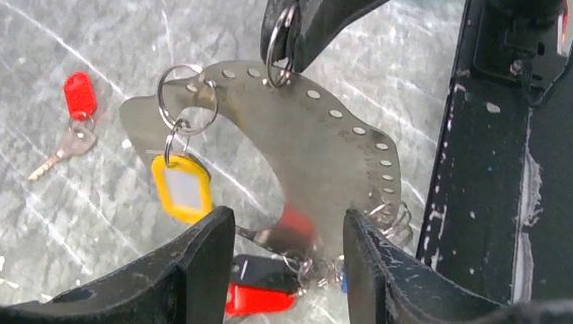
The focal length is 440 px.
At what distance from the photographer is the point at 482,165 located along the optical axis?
32.1 cm

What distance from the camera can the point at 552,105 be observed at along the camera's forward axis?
34.7 centimetres

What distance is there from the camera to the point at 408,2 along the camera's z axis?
414mm

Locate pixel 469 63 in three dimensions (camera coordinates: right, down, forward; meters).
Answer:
(0.159, -0.085, 0.371)

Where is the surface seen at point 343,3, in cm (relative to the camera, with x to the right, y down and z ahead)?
(1.7, -4.7, 12.8)

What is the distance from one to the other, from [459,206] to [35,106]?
1.082 ft

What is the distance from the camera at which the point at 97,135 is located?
0.34m

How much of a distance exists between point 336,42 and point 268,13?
0.28 metres

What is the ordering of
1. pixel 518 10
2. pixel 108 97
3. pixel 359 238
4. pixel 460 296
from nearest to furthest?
pixel 460 296
pixel 359 238
pixel 108 97
pixel 518 10

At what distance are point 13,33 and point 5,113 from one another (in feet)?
0.29

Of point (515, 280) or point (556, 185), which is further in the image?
point (556, 185)

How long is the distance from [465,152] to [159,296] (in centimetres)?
29.7

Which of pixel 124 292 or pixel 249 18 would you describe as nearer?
pixel 124 292

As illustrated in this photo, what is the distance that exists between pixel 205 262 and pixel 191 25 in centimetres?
32.7

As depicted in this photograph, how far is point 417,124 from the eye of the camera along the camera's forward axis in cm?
34.2

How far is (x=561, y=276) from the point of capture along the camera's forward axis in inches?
10.84

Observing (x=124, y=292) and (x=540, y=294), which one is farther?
(x=540, y=294)

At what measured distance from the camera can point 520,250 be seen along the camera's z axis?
0.28 metres

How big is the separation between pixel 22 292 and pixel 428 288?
0.918 feet

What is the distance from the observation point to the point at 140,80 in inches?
14.27

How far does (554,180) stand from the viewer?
31.1cm

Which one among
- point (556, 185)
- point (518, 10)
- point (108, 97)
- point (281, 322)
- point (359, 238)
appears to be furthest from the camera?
point (518, 10)

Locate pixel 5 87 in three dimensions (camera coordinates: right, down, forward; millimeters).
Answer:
(-225, -60, 358)
